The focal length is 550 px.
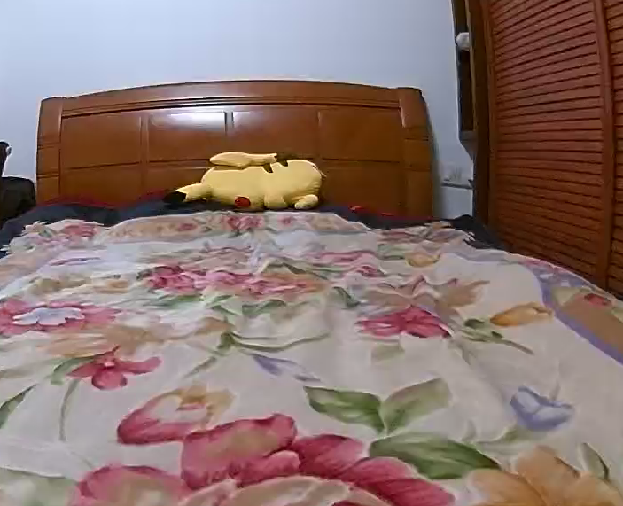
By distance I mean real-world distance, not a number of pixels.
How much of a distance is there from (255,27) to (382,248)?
4.974 ft

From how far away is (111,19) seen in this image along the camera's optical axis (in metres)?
2.187

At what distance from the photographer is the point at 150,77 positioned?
2.272m

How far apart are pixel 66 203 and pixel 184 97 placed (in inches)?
25.71

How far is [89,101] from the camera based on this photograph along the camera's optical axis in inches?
85.87

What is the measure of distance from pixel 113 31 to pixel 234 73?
540 millimetres

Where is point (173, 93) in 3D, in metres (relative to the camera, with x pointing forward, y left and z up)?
(2.256, 0.535, 0.674)

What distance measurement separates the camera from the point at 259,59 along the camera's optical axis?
7.853ft

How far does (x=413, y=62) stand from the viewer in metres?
2.371

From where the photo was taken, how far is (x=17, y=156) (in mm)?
2132

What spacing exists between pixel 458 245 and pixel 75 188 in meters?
1.523

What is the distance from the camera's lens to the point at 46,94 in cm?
214.1

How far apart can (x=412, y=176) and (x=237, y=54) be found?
88.9 cm

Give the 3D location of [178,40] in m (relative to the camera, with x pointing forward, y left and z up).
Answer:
(2.288, 0.513, 0.930)

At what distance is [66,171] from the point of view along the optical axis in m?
2.142

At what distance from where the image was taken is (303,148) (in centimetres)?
233.1

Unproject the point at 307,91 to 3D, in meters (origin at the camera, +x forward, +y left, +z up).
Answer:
(2.305, -0.005, 0.668)
